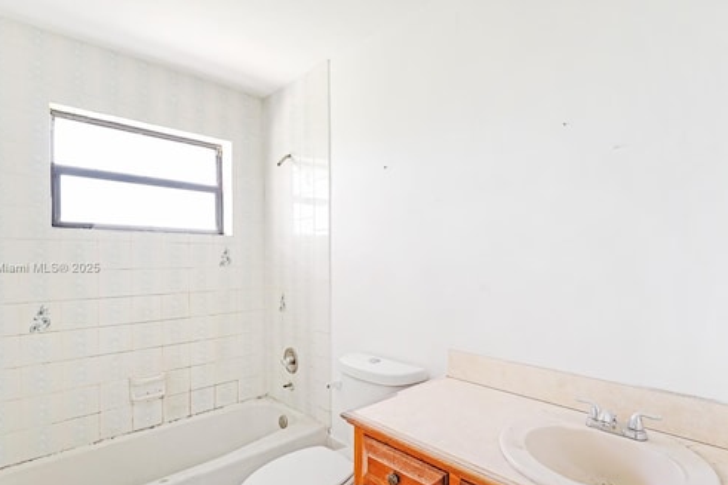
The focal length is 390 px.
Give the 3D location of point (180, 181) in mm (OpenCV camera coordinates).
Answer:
(-1182, -381, 2629)

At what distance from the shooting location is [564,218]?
4.22 feet

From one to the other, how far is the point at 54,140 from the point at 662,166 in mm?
2741

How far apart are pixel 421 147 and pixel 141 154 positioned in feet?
5.84

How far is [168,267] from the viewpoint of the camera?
8.02 ft

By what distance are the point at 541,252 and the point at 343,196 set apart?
45.7 inches

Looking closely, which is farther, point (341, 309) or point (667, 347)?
point (341, 309)

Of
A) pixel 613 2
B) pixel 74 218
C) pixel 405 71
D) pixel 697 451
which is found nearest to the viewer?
pixel 697 451

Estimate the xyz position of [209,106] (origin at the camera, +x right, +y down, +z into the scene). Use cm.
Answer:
(-99, -87, 266)

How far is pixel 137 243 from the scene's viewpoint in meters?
2.34

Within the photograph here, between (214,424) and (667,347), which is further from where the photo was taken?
(214,424)

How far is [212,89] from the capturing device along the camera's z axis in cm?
268

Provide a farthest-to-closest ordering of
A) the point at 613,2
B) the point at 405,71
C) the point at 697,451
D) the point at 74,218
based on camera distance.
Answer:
the point at 74,218, the point at 405,71, the point at 613,2, the point at 697,451

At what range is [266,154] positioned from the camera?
2883 mm

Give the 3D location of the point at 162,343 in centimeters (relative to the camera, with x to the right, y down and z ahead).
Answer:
(-121, 62, 238)

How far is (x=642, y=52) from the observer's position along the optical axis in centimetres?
115

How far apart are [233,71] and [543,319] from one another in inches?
89.5

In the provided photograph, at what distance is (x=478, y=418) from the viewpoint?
45.3 inches

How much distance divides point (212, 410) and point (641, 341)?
2439 mm

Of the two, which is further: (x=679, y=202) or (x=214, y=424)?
(x=214, y=424)

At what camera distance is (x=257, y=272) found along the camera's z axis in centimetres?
283

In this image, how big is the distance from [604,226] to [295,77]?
2077 mm

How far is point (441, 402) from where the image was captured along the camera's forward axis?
1.29 meters
